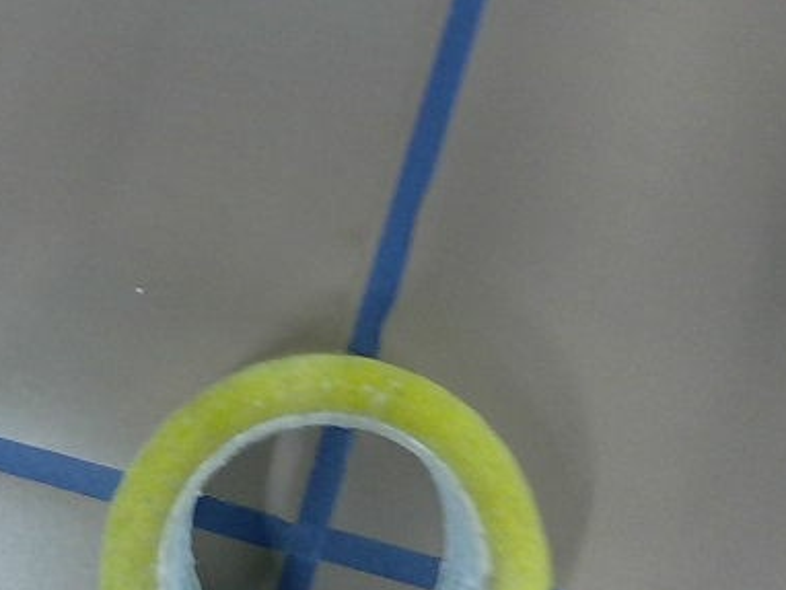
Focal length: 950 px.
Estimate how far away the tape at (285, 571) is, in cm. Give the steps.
Physical span ≈ 11.2 cm
Edge pixels: (101, 571), (550, 571)
Apparent span = 550 − 101 = 449 px
Distance = focal length × physical span / apparent span = 950 × 11.2 / 449 = 23.7 cm
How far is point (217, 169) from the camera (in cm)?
28.3
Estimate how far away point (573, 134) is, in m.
0.283
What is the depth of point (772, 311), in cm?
28.1
